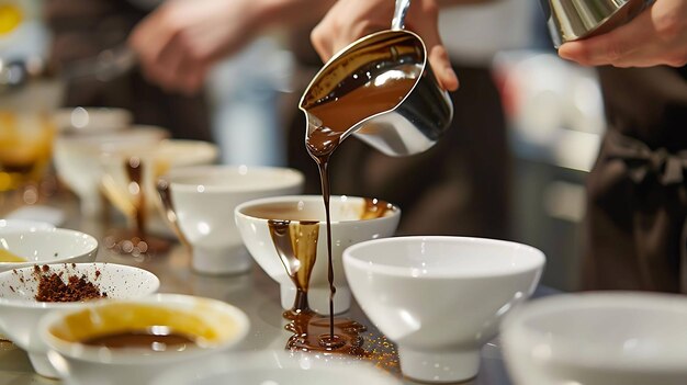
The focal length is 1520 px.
1. How long does the brown granular spice in dish measure from end to end (cm)? Just the number.
4.1
2. In the real world, how wide is the white ceramic bowl at column 339, row 239 (cm)? Just the number.
9.4
3. Which is nearer in depth, the rim of white bowl at column 148, row 359 or the white ceramic bowl at column 339, row 239?
rim of white bowl
